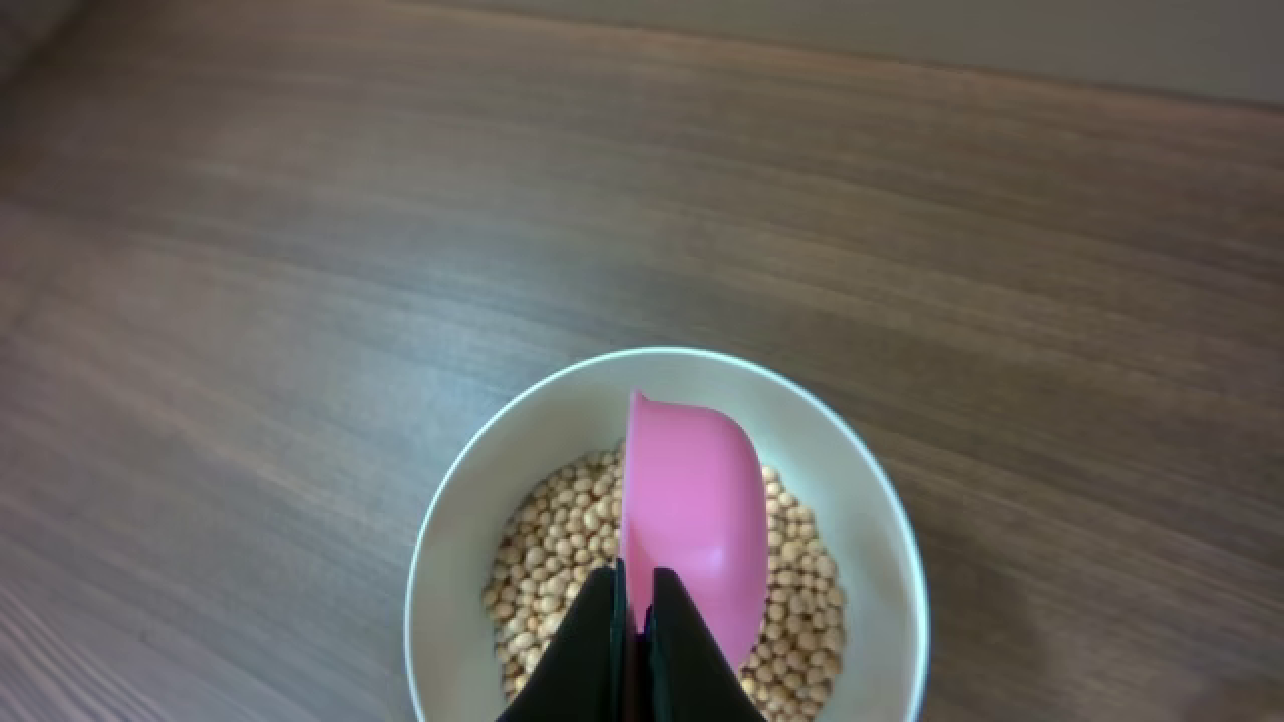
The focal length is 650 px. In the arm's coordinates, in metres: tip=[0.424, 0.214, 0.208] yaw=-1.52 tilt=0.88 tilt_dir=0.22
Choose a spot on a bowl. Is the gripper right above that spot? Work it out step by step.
Bowl: at (558, 422)
Spot straight below the gripper: (734, 640)
Error right in the image ≈ -0.060 m
Error up in the image ≈ 0.077 m
Image right, in the arm's axes = (cos(yaw), sin(yaw)) = (cos(-1.52), sin(-1.52)) = (0.051, -0.999)
Image up, in the arm's axes = (-sin(yaw), cos(yaw)) = (0.999, 0.051)
Move = error right × image right + error up × image up = -0.060 × (0.051, -0.999) + 0.077 × (0.999, 0.051) = (0.074, 0.064) m
Target = tip + move = (0.424, 0.214) + (0.074, 0.064) = (0.498, 0.278) m
Length of the move = √(0.074² + 0.064²) = 0.098 m
Lined up (within 0.02 m)? 0.098 ≥ 0.02, so no
